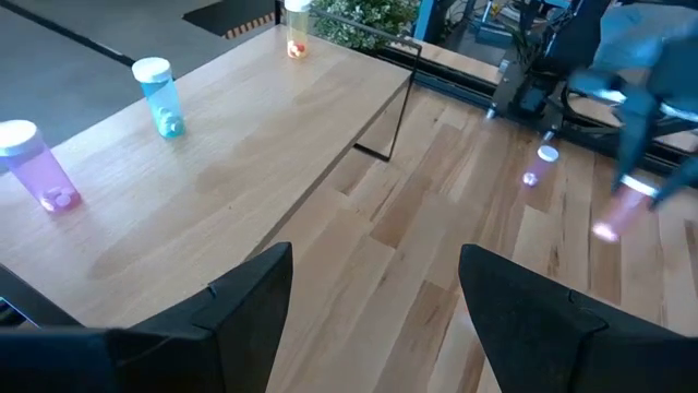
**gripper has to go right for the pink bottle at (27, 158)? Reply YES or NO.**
NO

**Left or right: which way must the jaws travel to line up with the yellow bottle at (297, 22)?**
Pretty sure it's left.

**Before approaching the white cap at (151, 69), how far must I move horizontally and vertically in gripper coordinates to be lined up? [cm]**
Aligning the claw with the white cap at (151, 69) in the end effector's frame takes 16.4cm to the left and 5.7cm up.

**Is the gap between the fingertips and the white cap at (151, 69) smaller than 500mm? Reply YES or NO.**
YES

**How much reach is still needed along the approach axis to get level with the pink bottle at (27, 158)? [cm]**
11.1cm.

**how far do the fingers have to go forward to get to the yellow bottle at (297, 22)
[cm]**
I'd say 34.0cm.

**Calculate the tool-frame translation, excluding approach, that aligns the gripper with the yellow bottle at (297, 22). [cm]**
It's 7.2cm to the left and 10.7cm up in the gripper's frame.

